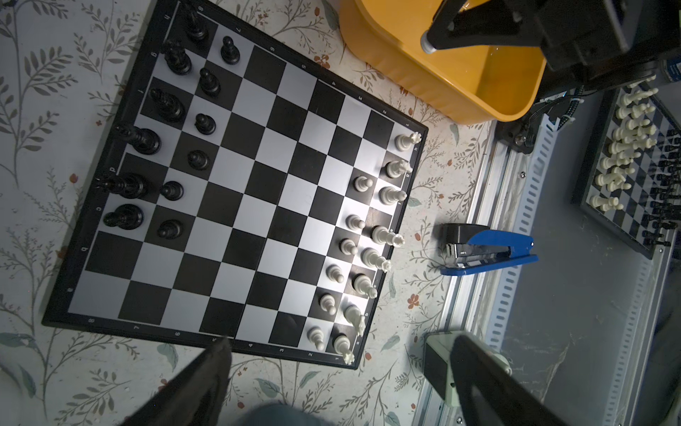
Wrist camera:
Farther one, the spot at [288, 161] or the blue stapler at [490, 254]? I'd go with the blue stapler at [490, 254].
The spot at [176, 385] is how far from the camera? Its depth is about 0.069m.
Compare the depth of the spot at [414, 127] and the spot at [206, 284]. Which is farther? The spot at [414, 127] is further away.
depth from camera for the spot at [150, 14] I'd estimate 0.210m.
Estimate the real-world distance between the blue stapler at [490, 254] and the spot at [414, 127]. 0.193m
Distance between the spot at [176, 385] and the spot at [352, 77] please Somewhere around 0.286m.
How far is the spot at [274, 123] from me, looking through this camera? Approximately 0.233m.
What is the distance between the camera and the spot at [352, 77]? It's about 0.273m away.
